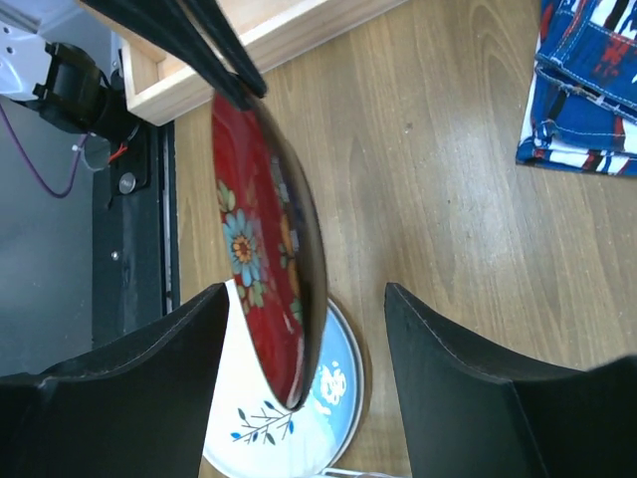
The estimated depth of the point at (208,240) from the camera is 475 millimeters.
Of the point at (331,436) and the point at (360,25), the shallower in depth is the point at (331,436).
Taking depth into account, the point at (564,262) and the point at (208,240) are 373 millimeters apart.
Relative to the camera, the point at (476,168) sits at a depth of 360 millimeters.
